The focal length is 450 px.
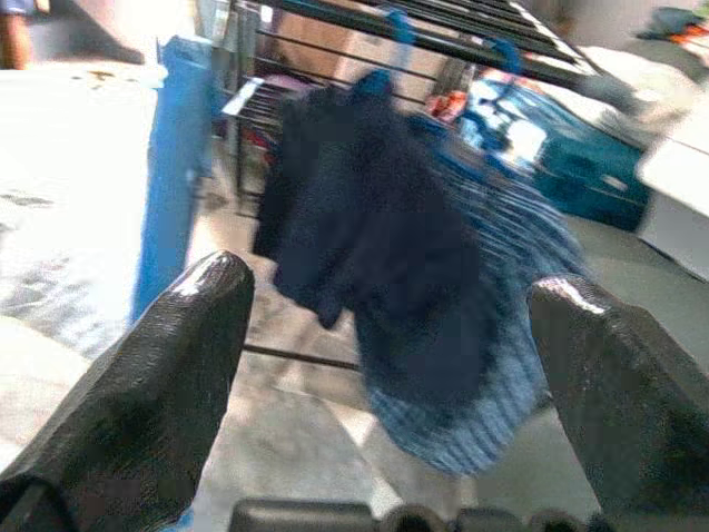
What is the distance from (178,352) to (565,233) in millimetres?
417

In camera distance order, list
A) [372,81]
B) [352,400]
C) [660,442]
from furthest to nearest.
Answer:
[352,400] > [372,81] > [660,442]

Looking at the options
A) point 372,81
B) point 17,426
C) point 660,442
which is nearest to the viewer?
point 660,442

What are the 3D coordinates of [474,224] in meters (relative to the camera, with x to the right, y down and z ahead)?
(0.116, -0.040, 0.439)

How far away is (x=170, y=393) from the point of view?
64mm

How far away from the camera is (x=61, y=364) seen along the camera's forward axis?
3.186 ft

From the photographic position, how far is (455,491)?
989 millimetres

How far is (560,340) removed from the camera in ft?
0.302

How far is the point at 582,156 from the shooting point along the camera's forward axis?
0.905m

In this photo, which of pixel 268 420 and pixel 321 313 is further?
pixel 268 420

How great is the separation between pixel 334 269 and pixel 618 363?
1.391 feet

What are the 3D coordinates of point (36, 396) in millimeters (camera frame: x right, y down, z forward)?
(-630, 259, 899)

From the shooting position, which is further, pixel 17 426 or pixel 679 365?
pixel 17 426

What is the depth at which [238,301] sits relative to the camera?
9.1 centimetres

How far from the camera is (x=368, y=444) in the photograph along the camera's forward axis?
103.0cm

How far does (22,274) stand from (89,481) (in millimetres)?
1366

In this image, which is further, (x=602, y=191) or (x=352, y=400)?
(x=352, y=400)

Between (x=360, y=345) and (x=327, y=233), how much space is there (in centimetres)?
16.1

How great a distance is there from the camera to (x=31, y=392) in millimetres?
902

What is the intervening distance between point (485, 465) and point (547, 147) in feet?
2.206

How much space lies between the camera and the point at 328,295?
19.73 inches

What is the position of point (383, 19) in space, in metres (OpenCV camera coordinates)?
(0.027, -0.228, 0.417)
